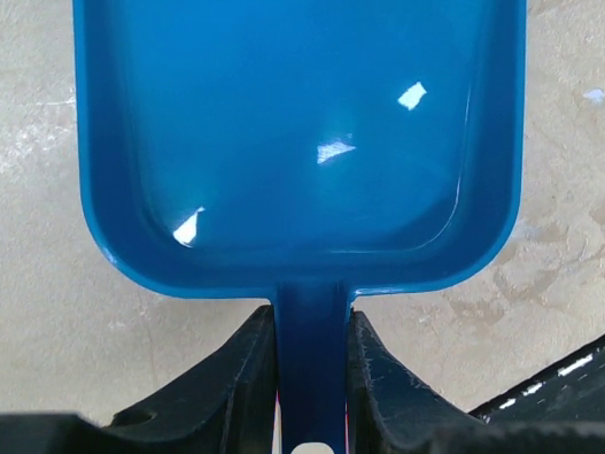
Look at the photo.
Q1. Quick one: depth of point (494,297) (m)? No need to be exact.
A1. 0.21 metres.

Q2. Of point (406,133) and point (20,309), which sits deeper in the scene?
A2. Point (20,309).

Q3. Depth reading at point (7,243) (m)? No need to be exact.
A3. 0.18 metres.

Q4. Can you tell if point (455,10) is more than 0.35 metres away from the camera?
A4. No.

